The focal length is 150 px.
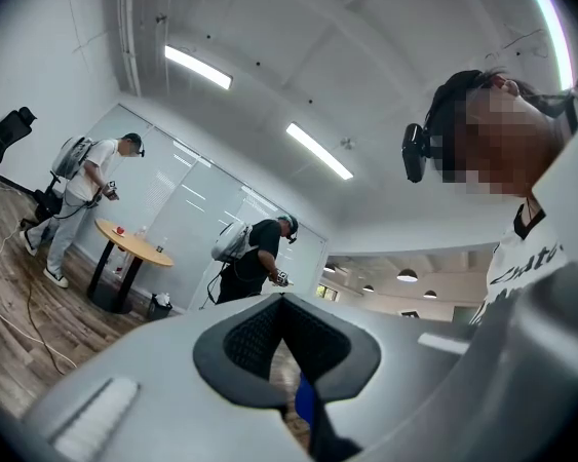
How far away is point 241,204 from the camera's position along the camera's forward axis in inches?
101.81

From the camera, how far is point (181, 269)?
198.0 centimetres

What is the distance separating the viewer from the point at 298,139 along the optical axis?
192.0cm

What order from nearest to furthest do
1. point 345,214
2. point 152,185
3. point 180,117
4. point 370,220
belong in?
point 152,185 < point 180,117 < point 370,220 < point 345,214

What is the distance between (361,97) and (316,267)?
3315mm

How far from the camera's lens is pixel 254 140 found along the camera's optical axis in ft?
9.24

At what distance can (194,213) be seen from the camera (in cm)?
215.2

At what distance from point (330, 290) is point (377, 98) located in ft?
21.56

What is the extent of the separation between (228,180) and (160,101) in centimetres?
221.6

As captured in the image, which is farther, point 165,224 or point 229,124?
point 229,124

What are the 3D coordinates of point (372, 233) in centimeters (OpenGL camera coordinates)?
(166.0, -6.9, -291.1)

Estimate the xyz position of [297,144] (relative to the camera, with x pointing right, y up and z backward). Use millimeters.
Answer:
(193, 1894, -3081)

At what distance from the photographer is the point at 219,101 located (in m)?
2.36

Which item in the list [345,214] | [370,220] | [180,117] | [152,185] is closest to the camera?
[152,185]

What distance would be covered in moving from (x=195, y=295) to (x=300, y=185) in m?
2.90

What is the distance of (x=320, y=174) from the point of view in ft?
11.52

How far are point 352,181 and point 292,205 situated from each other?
5.146 feet

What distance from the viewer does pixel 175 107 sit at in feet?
6.49

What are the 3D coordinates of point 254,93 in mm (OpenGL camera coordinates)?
(-602, 2431, -2115)

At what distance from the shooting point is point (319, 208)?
358.3 centimetres

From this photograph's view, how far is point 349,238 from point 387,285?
4906 millimetres

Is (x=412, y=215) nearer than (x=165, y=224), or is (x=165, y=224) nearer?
(x=165, y=224)

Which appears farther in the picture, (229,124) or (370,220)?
(370,220)
